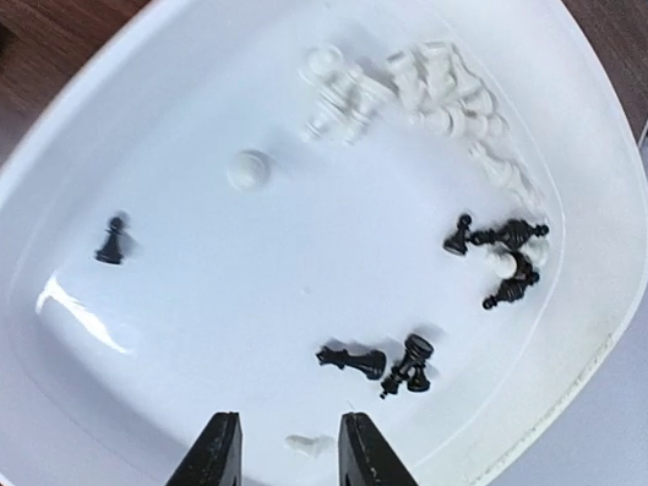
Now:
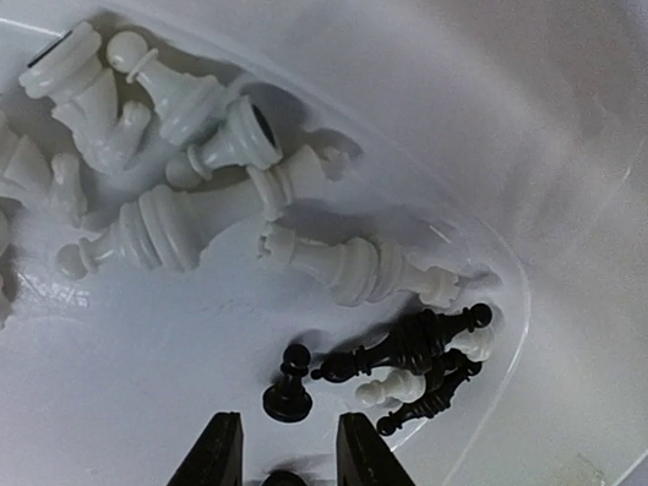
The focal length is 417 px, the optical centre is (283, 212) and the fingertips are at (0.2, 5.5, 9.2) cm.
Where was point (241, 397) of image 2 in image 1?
[430, 242]
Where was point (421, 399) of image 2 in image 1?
[510, 284]
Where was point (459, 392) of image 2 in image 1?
[526, 293]
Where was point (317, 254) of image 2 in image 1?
[496, 162]
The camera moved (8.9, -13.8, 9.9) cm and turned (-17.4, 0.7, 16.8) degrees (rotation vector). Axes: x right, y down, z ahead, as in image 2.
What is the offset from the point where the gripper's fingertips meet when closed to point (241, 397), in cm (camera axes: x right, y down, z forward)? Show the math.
In image 1: (430, 242)
Lens distortion: large, but it mostly cancels out here
Corrected for the turn = (430, 242) rotated by (17.4, -0.7, -16.8) degrees = (414, 70)
Parallax in y = 70 − 397 = -327 px
Pixels from centre = 70 − 212 = -142 px
Depth = (focal length × move down − pixels from centre × move ahead) ÷ parallax = (417 × (-13.8) − (-142) × 9.9) ÷ (-327) = (-5754.6 − (-1405.8)) ÷ (-327) = -4348.8 ÷ (-327) = 13.3 cm
Right of the camera ≈ -1.4 cm
Down from the camera ≈ 6.3 cm
From the fingertips = (right, down, depth) − fingertips = (-1.4, 6.3, 13.3) − (0.2, 5.5, 9.2) = (-1.6, 0.8, 4.1) cm
Between the fingers? no
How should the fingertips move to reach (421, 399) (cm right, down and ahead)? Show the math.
In image 1: (510, 284)
Lens distortion: large, but it mostly cancels out here
Corrected for the turn = (510, 284) rotated by (17.4, -0.7, -16.8) degrees = (500, 89)
Parallax in y = 89 − 399 = -310 px
Pixels from centre = 89 − 212 = -123 px
Depth = (focal length × move down − pixels from centre × move ahead) ÷ parallax = (417 × (-13.8) − (-123) × 9.9) ÷ (-310) = (-5754.6 − (-1217.7)) ÷ (-310) = -4536.9 ÷ (-310) = 14.6 cm
Right of the camera ≈ 5.4 cm
Down from the camera ≈ 7.3 cm
From the fingertips = (right, down, depth) − fingertips = (5.4, 7.3, 14.6) − (0.2, 5.5, 9.2) = (5.2, 1.8, 5.4) cm
Between the fingers? no
